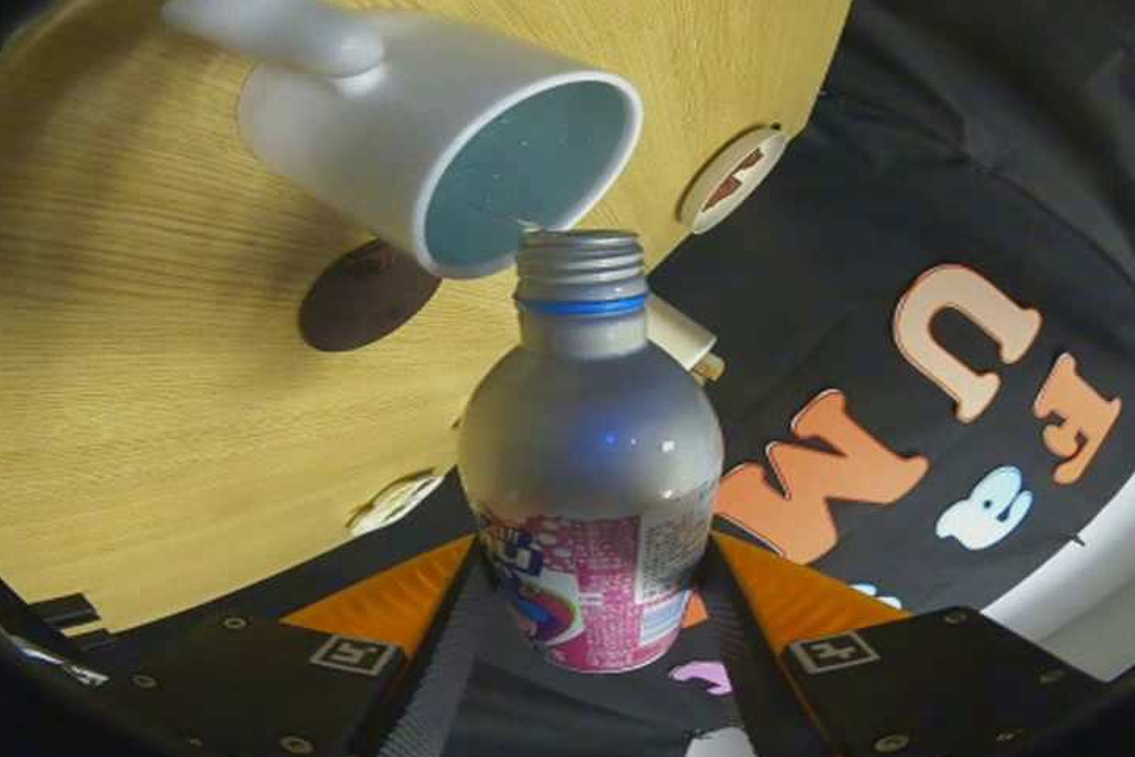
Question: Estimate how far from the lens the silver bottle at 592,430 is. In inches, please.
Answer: 4.1 inches

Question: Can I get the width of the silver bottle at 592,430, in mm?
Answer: 62 millimeters

